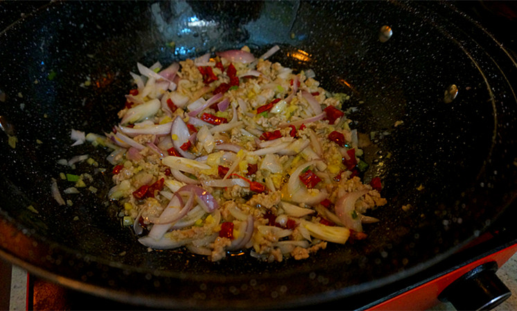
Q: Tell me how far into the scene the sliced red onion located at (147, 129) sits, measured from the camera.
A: Approx. 34.3cm
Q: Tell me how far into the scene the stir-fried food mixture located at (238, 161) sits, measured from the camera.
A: Approx. 32.0cm
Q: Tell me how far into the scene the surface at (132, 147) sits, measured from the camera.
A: Approx. 33.6cm
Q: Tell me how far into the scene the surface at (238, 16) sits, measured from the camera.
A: Approx. 40.6cm
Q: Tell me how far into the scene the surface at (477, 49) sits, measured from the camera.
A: Approx. 30.4cm
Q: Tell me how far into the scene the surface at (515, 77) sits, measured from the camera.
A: Approx. 28.5cm
